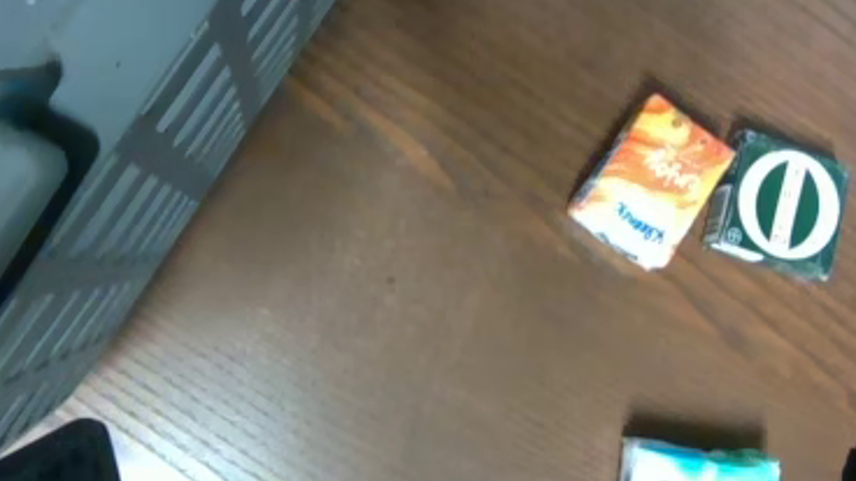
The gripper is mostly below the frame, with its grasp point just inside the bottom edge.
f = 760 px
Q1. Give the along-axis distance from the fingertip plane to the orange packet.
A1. 26.2 centimeters

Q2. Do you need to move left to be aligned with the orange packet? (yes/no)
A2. No

